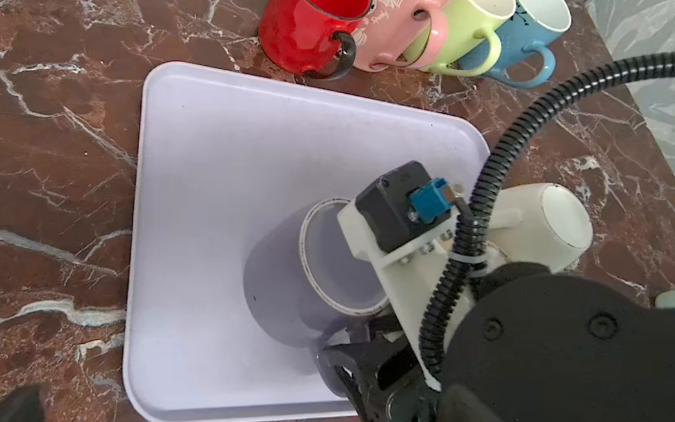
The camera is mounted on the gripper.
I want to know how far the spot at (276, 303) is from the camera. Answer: 31.0 centimetres
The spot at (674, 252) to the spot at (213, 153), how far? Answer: 60.9 centimetres
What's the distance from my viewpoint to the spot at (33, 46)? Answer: 30.9 centimetres
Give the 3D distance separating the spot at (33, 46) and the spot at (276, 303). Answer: 27.8 centimetres
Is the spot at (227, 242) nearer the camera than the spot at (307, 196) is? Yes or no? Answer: yes
